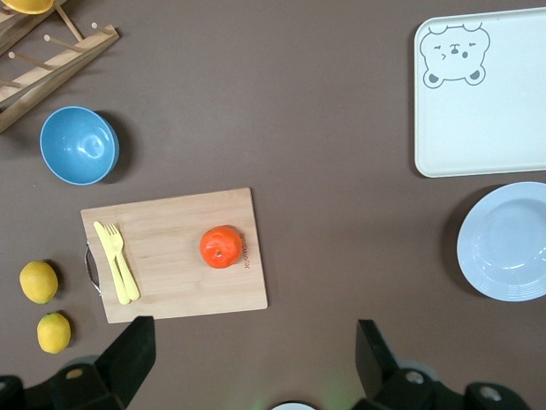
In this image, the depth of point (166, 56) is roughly 61 centimetres.
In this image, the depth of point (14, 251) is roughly 69 centimetres.
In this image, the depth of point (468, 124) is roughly 60 centimetres.
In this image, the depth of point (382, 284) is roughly 66 centimetres.
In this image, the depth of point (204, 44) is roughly 60 centimetres.
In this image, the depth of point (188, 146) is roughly 64 centimetres.
